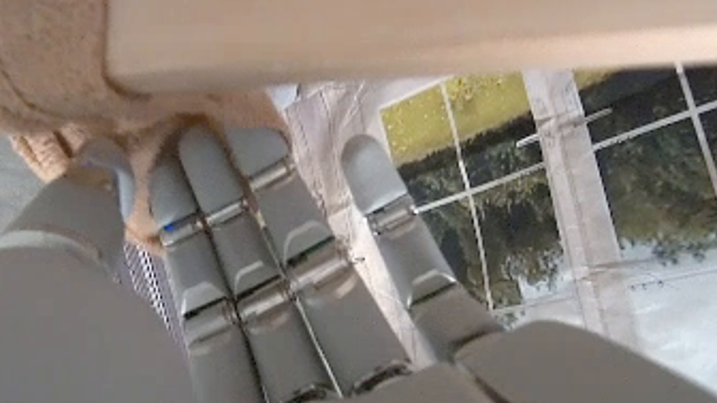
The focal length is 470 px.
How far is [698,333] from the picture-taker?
1.514ft

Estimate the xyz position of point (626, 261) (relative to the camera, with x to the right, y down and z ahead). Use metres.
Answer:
(0.234, 0.056, 0.498)

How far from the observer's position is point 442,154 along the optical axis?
612mm

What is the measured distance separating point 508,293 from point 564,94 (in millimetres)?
193

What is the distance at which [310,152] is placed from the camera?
69.8 centimetres

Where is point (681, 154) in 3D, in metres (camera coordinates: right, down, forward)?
(0.272, -0.031, 0.506)

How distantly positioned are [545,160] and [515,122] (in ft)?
0.173

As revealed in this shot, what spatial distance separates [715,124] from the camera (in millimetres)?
499

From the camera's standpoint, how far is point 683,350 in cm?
46.3

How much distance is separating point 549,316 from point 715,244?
0.432ft

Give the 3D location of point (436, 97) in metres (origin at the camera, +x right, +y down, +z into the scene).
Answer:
(0.082, -0.108, 0.622)

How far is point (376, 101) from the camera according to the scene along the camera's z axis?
0.651 metres

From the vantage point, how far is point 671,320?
47.1cm

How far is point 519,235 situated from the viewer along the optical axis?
1.818ft

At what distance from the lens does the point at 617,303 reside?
49.2 centimetres
